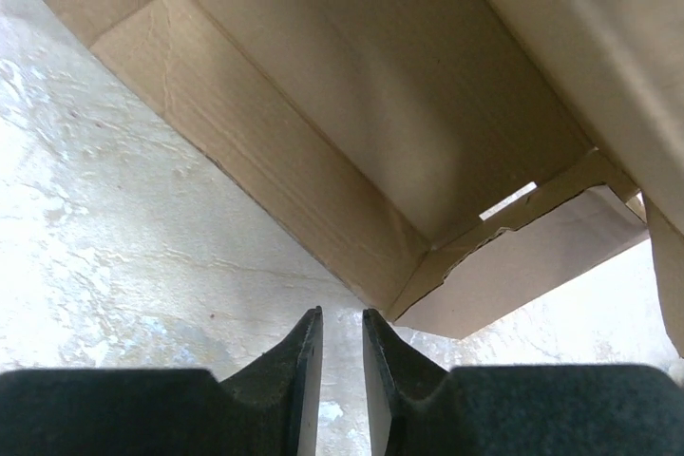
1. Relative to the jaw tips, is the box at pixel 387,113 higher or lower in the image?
higher
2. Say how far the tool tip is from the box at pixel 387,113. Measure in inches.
3.7
